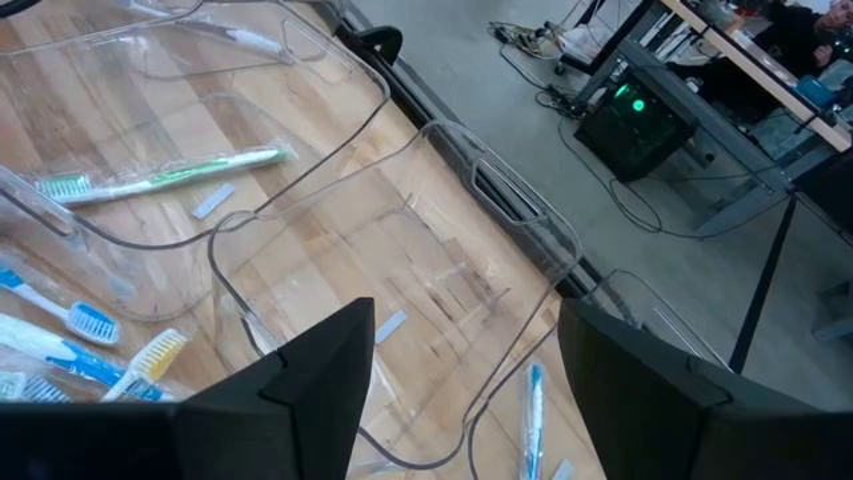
Query: From the jaws, how far left or right is the blue-and-white toothbrush located at column 89, row 324? I need it in mm.
Result: left 208
Query: Forward gap along the approach axis between gripper tips and the blue-and-white toothbrush located at column 89, row 324? I need it in mm.
Result: 124
Query: In the wrist camera, up or down from the end effector centerline, how far is the blue-and-white toothbrush located at column 89, row 324? I need it in mm.
Result: down 79
